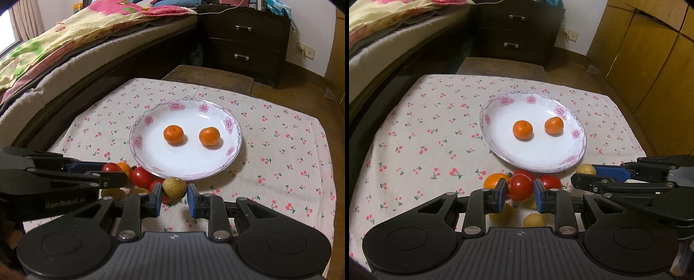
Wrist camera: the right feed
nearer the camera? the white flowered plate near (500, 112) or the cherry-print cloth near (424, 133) cherry-print cloth
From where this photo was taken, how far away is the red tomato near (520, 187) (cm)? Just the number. 14.7
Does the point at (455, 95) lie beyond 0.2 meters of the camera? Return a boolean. True
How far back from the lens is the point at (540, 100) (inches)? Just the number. 12.8
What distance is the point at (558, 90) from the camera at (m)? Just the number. 0.408
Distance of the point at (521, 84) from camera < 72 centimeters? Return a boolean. True
